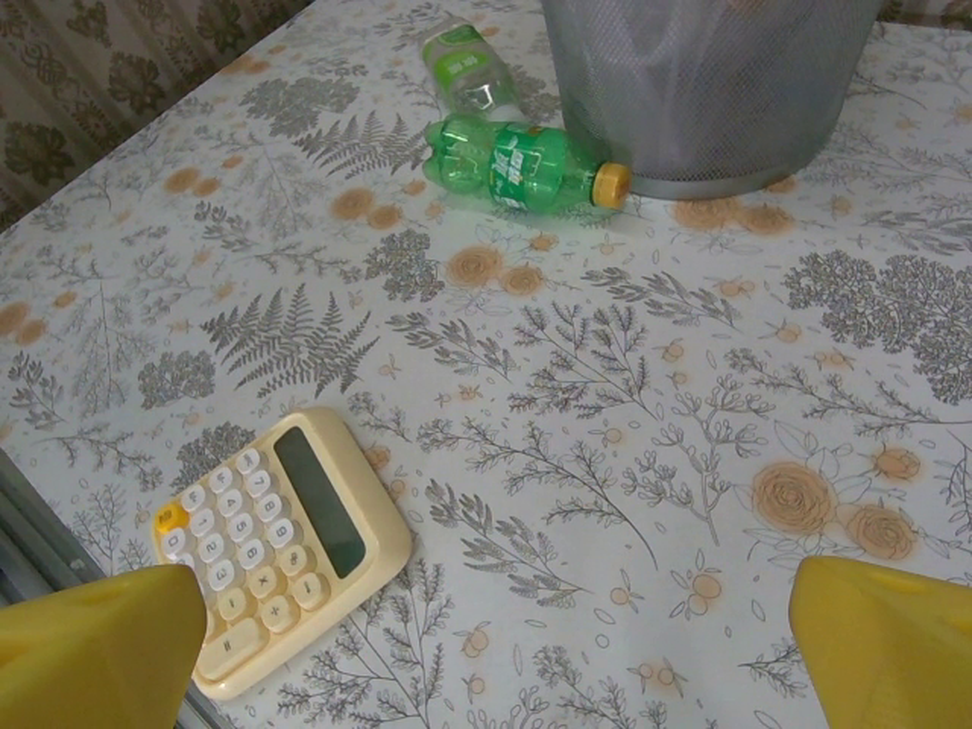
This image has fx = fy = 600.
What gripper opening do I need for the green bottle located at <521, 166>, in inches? 2.2 in
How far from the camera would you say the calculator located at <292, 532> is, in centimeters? 32.2 cm
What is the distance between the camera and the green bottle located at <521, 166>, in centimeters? 41.8 cm
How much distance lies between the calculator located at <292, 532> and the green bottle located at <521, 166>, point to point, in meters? 0.282 m
